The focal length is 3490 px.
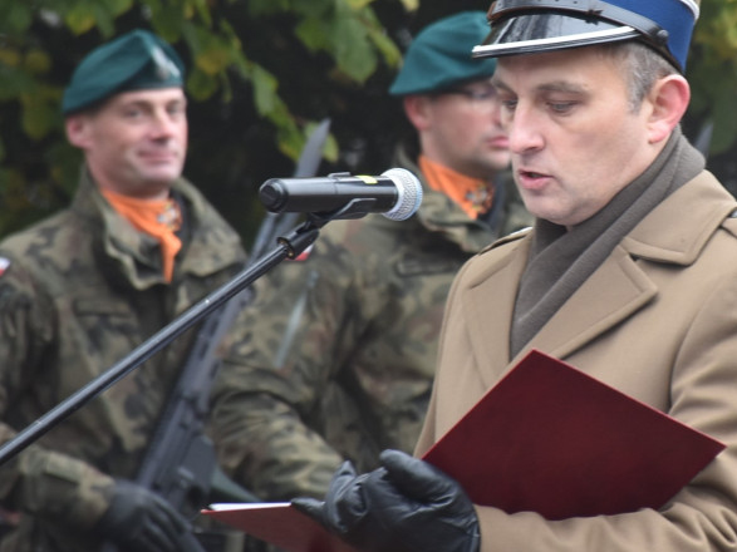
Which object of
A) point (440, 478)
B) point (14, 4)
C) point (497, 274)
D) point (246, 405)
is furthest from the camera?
point (14, 4)

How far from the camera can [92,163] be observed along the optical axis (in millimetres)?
11816

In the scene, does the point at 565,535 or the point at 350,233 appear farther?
the point at 350,233

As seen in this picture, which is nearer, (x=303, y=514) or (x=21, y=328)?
(x=303, y=514)

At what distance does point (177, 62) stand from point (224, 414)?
75.5 inches

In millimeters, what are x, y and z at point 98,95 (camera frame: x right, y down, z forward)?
(-906, -605, 11722)

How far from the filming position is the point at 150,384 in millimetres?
11123

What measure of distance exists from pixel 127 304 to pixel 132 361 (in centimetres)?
619

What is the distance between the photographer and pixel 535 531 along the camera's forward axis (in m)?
4.74

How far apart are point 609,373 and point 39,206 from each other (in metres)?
9.59

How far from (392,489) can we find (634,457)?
1.09 ft

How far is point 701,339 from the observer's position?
201 inches

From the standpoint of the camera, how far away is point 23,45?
14.6m

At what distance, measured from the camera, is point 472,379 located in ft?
18.4

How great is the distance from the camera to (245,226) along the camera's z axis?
1517cm

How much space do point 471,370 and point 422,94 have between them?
225 inches

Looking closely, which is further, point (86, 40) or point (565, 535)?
point (86, 40)

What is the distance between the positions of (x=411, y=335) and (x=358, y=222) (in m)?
0.58

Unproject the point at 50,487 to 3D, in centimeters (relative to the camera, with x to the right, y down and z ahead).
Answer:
(-95, 64, 1048)

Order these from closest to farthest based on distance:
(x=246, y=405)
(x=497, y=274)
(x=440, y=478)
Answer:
(x=440, y=478) < (x=497, y=274) < (x=246, y=405)

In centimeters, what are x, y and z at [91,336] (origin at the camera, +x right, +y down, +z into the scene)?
(-88, 19, 1103)

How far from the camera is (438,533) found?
463 centimetres

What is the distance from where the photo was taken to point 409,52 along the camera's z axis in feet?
37.9
